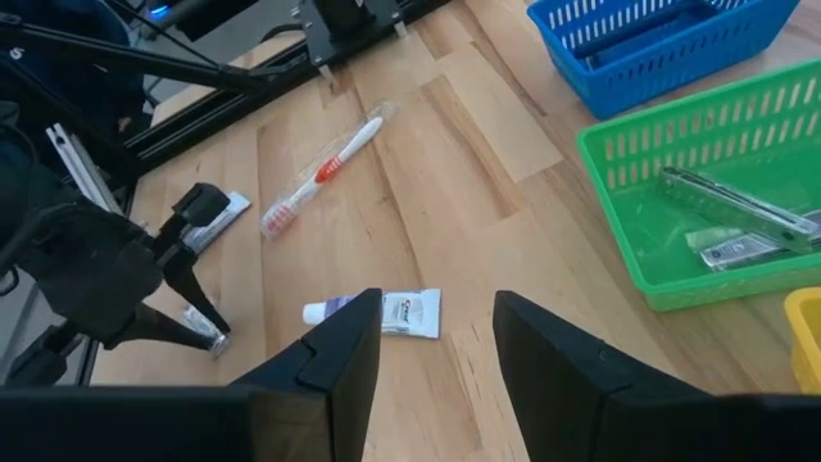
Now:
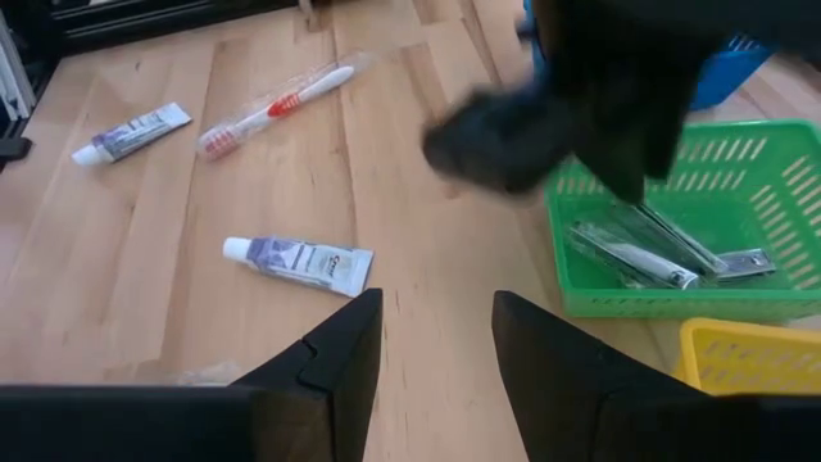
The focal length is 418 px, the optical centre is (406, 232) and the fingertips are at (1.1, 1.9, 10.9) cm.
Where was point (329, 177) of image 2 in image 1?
[382, 226]
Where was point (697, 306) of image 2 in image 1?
[793, 276]
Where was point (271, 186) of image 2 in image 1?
[332, 248]
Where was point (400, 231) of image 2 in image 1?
[462, 262]
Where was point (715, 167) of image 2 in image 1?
[780, 117]
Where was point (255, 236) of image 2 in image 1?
[329, 298]
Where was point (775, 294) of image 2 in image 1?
out of view
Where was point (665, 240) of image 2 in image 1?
[737, 211]
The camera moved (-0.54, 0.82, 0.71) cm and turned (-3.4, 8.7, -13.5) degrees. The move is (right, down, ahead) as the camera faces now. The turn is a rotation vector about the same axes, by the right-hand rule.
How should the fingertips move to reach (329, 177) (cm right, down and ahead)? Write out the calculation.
In image 1: (382, 226)
Lens distortion: small
Corrected for the turn = (382, 226) rotated by (3.4, -8.7, 13.5) degrees = (323, 188)
Disparity in y = 188 − 177 = 11 px
Pixels from centre = 188 − 232 = -44 px
Depth = (focal length × move down − pixels from centre × move ahead) ÷ disparity = (418 × 0.82 − (-44) × 0.71) ÷ 11 = (342.76 − (-31.24)) ÷ 11 = 374 ÷ 11 = 34.0 cm
Right of the camera = (x − centre x) × depth ÷ focal length = (329 − 406) × 34.0 ÷ 418 = -6.3 cm
Down from the camera = (y − centre y) × depth ÷ focal length = (177 − 232) × 34.0 ÷ 418 = -4.5 cm
Offset = (right, down, depth) − fingertips = (-6.3, -4.5, 34.0) − (1.1, 1.9, 10.9) = (-7.4, -6.4, 23.1) cm
Between the fingers? no
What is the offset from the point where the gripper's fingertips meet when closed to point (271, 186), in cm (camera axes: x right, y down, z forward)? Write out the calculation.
In image 1: (332, 248)
Lens distortion: small, but the shift is too small to rely on once the turn is undone
Estimated depth ≈ 33.9 cm
Right of the camera = (x − centre x) × depth ÷ focal length = (271 − 406) × 33.9 ÷ 418 = -10.9 cm
Down from the camera = (y − centre y) × depth ÷ focal length = (186 − 232) × 33.9 ÷ 418 = -3.7 cm
Offset = (right, down, depth) − fingertips = (-10.9, -3.7, 33.9) − (1.1, 1.9, 10.9) = (-12.0, -5.6, 23.0) cm
Between the fingers? no
